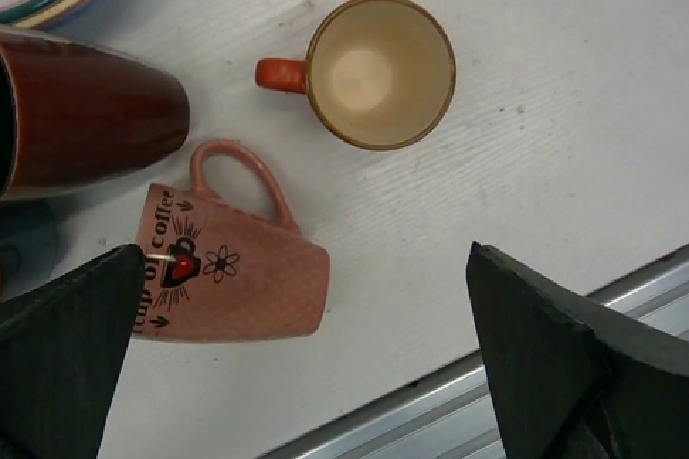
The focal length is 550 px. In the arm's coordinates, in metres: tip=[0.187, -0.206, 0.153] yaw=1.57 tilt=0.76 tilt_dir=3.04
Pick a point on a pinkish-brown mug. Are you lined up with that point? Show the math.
Pinkish-brown mug: at (231, 274)
Where the gripper would land if it went straight down: (286, 226)
Error right in the picture ≈ -0.024 m
Error up in the picture ≈ -0.016 m
Picture right, in the arm's axes = (cos(yaw), sin(yaw)) = (cos(1.57), sin(1.57)) = (0.001, 1.000)
Picture up, in the arm's axes = (-sin(yaw), cos(yaw)) = (-1.000, 0.001)
Move = error right × picture right + error up × picture up = -0.024 × (0.001, 1.000) + (-0.016) × (-1.000, 0.001) = (0.016, -0.024) m
New position = tip + move = (0.187, -0.206) + (0.016, -0.024) = (0.203, -0.230) m
Distance to move = √(0.016² + (-0.024)²) = 0.029 m
Lined up (within 0.02 m)? 0.029 ≥ 0.02, so no
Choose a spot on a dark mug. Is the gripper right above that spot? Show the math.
Dark mug: at (40, 115)
Where the gripper would land if it went straight down: (286, 226)
Error right in the picture ≈ -0.084 m
Error up in the picture ≈ 0.047 m
Picture right, in the arm's axes = (cos(yaw), sin(yaw)) = (cos(1.57), sin(1.57)) = (0.001, 1.000)
Picture up, in the arm's axes = (-sin(yaw), cos(yaw)) = (-1.000, 0.001)
Move = error right × picture right + error up × picture up = -0.084 × (0.001, 1.000) + 0.047 × (-1.000, 0.001) = (-0.047, -0.084) m
New position = tip + move = (0.187, -0.206) + (-0.047, -0.084) = (0.140, -0.290) m
Distance to move = √((-0.047)² + (-0.084)²) = 0.096 m
Lined up (within 0.02 m)? 0.096 ≥ 0.02, so no
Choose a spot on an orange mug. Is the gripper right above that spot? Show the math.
Orange mug: at (376, 75)
Where the gripper would land if it went straight down: (286, 226)
Error right in the picture ≈ 0.046 m
Error up in the picture ≈ 0.073 m
Picture right, in the arm's axes = (cos(yaw), sin(yaw)) = (cos(1.57), sin(1.57)) = (0.001, 1.000)
Picture up, in the arm's axes = (-sin(yaw), cos(yaw)) = (-1.000, 0.001)
Move = error right × picture right + error up × picture up = 0.046 × (0.001, 1.000) + 0.073 × (-1.000, 0.001) = (-0.073, 0.046) m
New position = tip + move = (0.187, -0.206) + (-0.073, 0.046) = (0.114, -0.160) m
Distance to move = √((-0.073)² + 0.046²) = 0.086 m
Lined up (within 0.02 m)? 0.086 ≥ 0.02, so no
